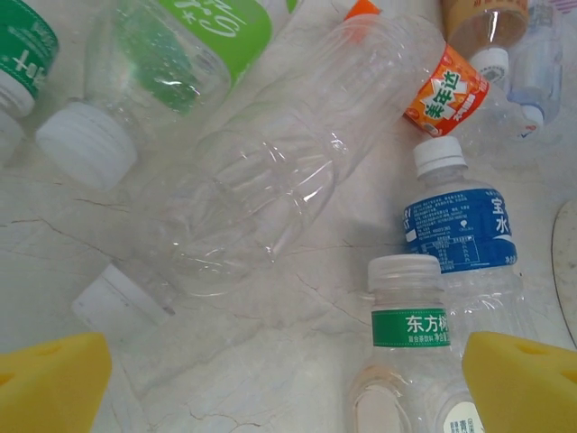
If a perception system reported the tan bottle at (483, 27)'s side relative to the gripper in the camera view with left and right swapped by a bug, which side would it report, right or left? left
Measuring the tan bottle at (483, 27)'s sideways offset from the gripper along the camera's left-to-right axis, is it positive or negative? positive
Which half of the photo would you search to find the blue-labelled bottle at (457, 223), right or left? right
